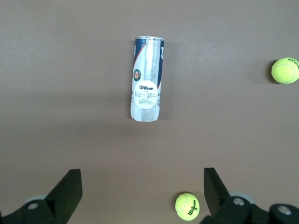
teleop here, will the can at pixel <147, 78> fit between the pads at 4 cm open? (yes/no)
no

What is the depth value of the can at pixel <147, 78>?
50.6 cm

